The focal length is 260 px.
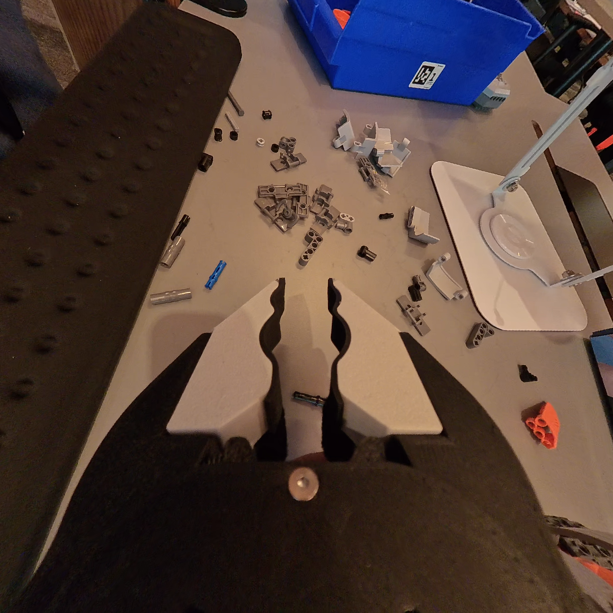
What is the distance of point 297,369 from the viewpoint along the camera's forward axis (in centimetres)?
18.2

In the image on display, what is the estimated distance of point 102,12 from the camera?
45.5cm

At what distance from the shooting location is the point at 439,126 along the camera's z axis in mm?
372

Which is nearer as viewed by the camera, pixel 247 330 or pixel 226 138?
pixel 247 330

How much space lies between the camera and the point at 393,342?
8.9cm

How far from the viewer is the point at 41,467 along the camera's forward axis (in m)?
0.115

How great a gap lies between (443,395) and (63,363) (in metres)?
0.169

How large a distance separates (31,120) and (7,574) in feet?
0.865

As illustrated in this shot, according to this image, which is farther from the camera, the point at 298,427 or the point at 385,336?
the point at 298,427

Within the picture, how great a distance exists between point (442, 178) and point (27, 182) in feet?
1.250

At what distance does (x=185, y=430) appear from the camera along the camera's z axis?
0.062 meters

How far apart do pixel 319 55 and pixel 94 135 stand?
0.972 ft

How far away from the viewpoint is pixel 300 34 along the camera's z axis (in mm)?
351

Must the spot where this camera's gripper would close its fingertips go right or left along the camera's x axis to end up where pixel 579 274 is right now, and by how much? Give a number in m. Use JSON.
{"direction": "right", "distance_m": 0.292}

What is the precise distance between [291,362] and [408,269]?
14.9cm

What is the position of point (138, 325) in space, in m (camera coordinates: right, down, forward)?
(-0.106, 0.012, 0.162)

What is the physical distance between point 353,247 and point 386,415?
19.4 cm

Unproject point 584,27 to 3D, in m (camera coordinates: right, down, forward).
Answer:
(1.735, -1.737, 1.604)

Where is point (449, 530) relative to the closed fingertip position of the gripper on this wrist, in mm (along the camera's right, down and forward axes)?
(24, 53, -109)

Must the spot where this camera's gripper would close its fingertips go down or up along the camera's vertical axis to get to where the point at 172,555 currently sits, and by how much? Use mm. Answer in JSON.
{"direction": "down", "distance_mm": 54}

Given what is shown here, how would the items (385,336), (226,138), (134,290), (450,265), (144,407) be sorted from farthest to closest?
(450,265)
(226,138)
(134,290)
(385,336)
(144,407)

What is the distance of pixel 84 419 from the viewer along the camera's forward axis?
0.427 ft

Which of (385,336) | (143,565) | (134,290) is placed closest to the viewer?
(143,565)

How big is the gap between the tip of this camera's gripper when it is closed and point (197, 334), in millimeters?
82

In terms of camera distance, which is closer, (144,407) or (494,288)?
(144,407)

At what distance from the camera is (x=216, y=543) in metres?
0.042

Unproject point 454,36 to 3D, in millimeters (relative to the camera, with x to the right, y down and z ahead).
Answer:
(176, -320, 305)
